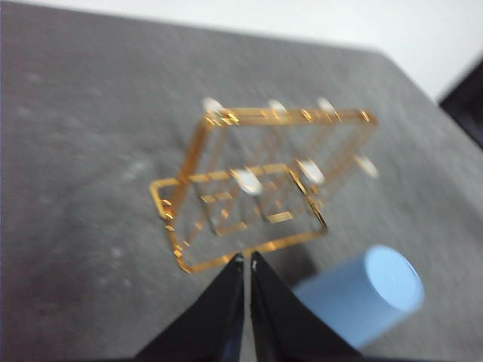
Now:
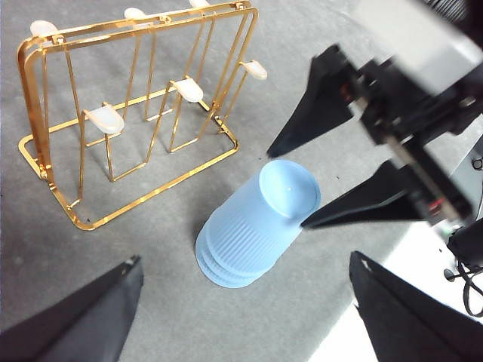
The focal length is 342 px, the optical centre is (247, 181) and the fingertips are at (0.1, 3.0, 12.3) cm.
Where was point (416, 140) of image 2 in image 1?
out of view
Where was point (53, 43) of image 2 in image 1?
[229, 118]
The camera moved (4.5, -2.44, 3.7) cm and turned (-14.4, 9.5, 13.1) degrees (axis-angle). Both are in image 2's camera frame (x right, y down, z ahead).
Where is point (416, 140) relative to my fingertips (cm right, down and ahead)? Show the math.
Match in image 1: out of view, so can't triangulate
Depth ≈ 22.8 cm
Right of the camera = (x − centre x) × depth ÷ focal length = (416 − 247) × 22.8 ÷ 342 = 11.3 cm
Down from the camera = (y − centre y) × depth ÷ focal length = (140 − 181) × 22.8 ÷ 342 = -2.7 cm
Offset = (right, down, depth) − fingertips = (11.3, -2.7, 22.8) − (0.1, 3.0, 12.3) = (11.2, -5.7, 10.5) cm
Would the fingertips close on that exact spot? no
